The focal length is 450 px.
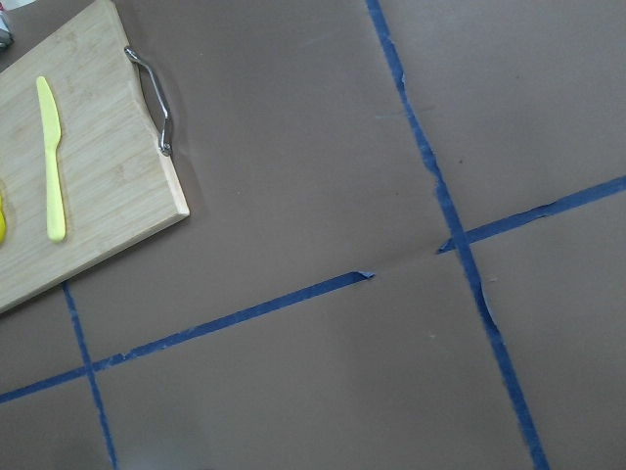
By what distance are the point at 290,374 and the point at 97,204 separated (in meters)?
0.253

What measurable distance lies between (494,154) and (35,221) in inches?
17.94

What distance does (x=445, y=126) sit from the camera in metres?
0.358

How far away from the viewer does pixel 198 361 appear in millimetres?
431

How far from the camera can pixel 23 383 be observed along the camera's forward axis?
1.657 feet

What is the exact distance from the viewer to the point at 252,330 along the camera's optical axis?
412mm

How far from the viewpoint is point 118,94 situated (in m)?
0.446

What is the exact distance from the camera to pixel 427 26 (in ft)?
1.188

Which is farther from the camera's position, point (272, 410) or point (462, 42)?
point (272, 410)

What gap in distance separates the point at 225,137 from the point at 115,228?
0.465ft

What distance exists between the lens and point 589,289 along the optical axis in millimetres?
325

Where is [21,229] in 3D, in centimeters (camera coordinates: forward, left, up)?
(48.6, 31.6, 0.4)

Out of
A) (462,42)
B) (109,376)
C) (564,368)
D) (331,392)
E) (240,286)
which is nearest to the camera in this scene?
(564,368)

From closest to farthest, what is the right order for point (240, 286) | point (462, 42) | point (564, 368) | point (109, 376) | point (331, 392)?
point (564, 368) < point (462, 42) < point (331, 392) < point (240, 286) < point (109, 376)

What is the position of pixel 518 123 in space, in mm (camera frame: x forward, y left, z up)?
(340, -154, 83)

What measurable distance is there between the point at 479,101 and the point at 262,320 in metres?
0.258

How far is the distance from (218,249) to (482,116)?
255 millimetres

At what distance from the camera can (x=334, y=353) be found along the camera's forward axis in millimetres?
387

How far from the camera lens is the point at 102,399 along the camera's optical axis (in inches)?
18.44

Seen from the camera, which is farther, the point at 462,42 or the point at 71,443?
the point at 71,443

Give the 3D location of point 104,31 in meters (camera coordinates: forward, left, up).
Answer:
(0.454, 0.212, 0.203)

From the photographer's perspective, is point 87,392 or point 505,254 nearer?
point 505,254

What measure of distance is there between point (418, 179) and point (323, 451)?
0.804 ft
